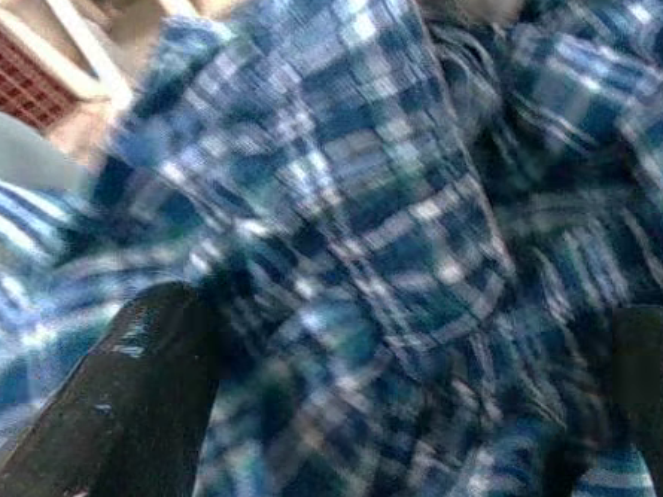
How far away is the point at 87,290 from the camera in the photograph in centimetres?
11.8

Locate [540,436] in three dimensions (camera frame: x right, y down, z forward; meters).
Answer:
(0.035, 0.032, 0.097)

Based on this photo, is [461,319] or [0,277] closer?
[461,319]

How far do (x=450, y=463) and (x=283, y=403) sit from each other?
31mm

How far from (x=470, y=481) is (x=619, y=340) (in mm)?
34

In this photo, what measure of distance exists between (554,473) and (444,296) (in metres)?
0.035

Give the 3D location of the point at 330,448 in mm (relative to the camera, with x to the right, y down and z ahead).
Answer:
(0, 34, 101)

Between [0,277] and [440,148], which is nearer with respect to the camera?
[440,148]

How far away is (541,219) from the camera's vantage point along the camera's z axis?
11.3cm

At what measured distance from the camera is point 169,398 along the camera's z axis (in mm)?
76

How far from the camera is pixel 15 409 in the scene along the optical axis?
11.0 centimetres

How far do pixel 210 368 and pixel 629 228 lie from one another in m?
0.077

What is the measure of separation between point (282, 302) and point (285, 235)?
0.012 metres

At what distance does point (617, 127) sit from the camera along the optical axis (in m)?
0.115

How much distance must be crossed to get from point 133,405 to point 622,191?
94mm

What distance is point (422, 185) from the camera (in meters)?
0.102

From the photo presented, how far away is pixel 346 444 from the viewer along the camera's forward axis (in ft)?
0.332

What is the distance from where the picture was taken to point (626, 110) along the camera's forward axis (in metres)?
0.117

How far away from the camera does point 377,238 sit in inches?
4.05

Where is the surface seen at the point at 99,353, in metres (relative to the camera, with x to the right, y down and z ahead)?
(-0.029, 0.013, 0.077)
